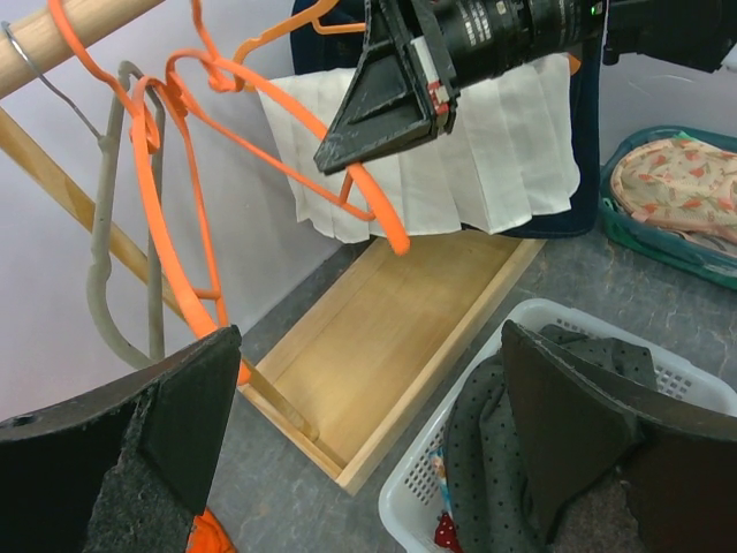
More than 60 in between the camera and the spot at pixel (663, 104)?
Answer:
No
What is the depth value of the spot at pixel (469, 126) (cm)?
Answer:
51 cm
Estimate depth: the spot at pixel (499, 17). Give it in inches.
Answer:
11 in
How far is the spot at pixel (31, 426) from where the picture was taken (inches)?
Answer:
3 in
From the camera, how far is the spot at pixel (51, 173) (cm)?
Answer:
29 cm
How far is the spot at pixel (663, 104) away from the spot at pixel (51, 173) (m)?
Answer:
0.87 m
